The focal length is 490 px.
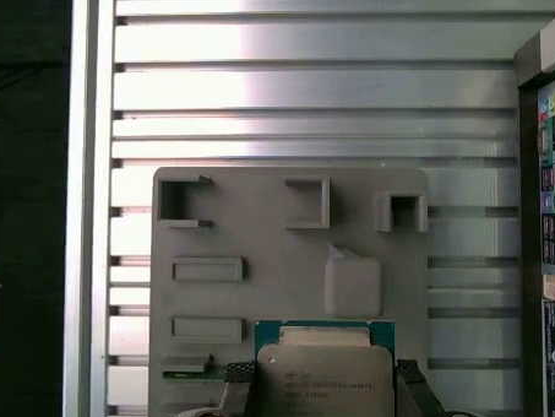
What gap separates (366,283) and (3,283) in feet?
4.225

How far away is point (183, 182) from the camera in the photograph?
0.390 metres

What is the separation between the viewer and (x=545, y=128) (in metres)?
0.348

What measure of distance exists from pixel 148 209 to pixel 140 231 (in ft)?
0.063

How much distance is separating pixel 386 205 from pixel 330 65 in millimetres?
130

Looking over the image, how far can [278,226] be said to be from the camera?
0.385m

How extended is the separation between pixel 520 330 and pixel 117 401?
326 mm

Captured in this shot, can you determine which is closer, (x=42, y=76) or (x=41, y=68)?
(x=41, y=68)

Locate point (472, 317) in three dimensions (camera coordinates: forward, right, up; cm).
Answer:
(38.0, 15.4, -8.5)

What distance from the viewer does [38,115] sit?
4.233 feet

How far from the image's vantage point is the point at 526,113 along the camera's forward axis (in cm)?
36.0

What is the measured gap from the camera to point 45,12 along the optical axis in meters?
1.302

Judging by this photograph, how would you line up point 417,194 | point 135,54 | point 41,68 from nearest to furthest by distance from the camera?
point 417,194
point 135,54
point 41,68

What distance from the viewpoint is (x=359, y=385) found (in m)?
0.151

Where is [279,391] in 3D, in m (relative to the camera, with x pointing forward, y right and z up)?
(0.154, 0.001, -0.057)

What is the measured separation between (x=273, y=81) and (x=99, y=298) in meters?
0.226

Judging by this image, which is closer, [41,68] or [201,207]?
[201,207]

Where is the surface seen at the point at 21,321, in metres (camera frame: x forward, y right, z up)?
(1.269, -0.654, -0.289)

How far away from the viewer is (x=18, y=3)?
1.309 metres

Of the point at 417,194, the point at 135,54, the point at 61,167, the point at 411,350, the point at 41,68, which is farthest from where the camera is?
the point at 61,167

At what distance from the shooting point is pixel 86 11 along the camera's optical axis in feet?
1.329

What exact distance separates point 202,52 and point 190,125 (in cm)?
6.2

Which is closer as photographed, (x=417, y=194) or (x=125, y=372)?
(x=417, y=194)
